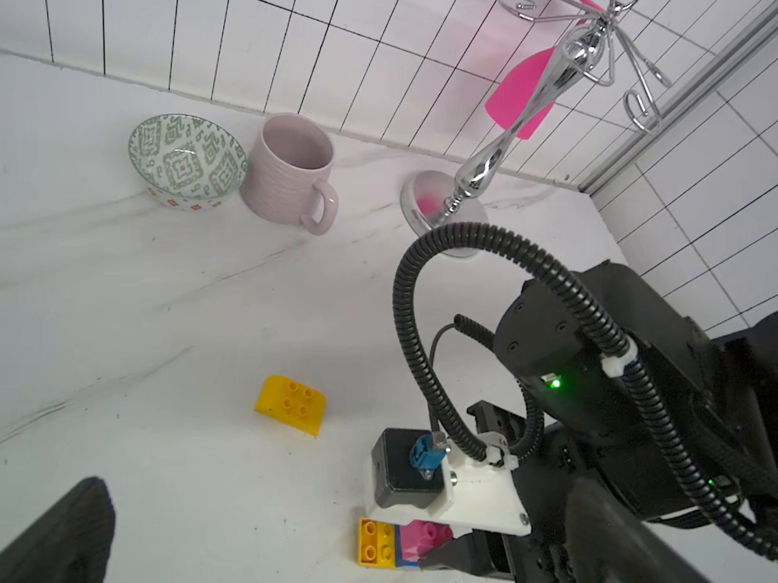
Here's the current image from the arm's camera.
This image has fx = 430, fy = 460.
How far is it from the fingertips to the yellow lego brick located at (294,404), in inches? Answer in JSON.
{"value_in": 12.1}

